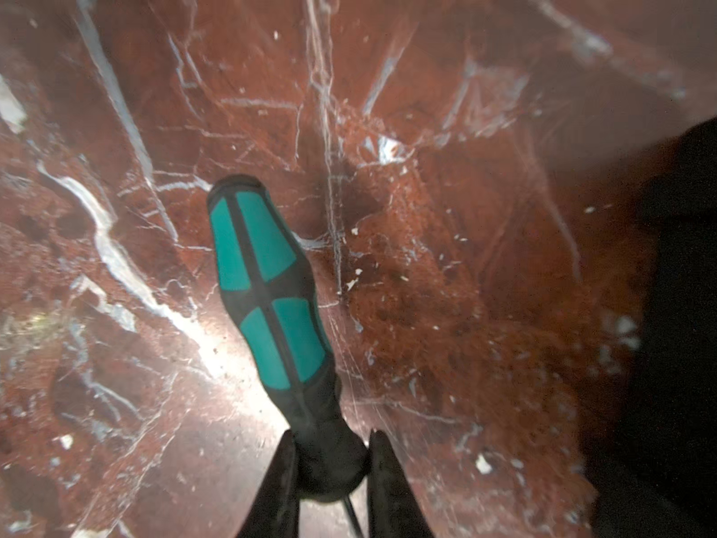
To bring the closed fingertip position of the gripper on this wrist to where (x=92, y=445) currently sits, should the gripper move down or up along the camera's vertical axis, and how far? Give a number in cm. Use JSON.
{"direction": "down", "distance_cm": 2.9}

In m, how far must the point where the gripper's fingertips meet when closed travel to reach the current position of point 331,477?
0.01

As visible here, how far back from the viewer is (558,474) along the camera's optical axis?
0.13m

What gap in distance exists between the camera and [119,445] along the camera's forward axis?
0.13 meters

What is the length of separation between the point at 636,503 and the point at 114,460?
0.671ft

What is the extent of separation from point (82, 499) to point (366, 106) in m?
0.22

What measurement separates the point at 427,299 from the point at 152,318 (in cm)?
12.2

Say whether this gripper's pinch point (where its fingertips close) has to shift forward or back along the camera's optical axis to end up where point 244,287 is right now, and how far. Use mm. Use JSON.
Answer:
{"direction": "back", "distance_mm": 17}

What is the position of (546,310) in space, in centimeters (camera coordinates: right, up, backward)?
(7.1, -1.5, -12.4)

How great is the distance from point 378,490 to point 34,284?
0.581ft

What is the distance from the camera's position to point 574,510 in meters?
0.13

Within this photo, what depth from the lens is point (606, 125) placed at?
0.396ft

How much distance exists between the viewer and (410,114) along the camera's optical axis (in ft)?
0.40

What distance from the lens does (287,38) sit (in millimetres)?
124

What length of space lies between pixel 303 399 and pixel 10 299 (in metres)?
0.17

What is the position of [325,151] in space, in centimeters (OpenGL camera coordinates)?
(-1.4, 4.5, -12.5)

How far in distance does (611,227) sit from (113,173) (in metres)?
0.21

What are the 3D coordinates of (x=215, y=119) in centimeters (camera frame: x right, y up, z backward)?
(-6.2, 6.1, -12.6)

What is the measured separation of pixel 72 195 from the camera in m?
0.13

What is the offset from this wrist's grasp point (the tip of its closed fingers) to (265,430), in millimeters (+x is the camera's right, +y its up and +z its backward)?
(-32, -16, -36)

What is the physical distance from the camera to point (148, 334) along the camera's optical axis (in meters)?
0.13

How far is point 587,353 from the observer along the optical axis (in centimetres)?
12.4
